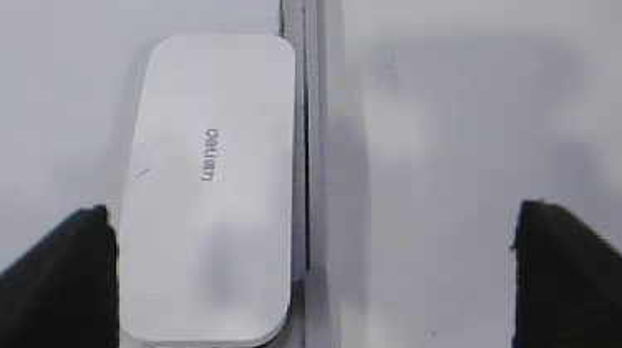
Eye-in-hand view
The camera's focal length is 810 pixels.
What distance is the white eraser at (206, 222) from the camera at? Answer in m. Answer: 0.286
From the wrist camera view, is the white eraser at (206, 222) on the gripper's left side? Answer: yes
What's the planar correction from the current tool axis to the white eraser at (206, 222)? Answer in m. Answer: left: 0.036; down: 0.089
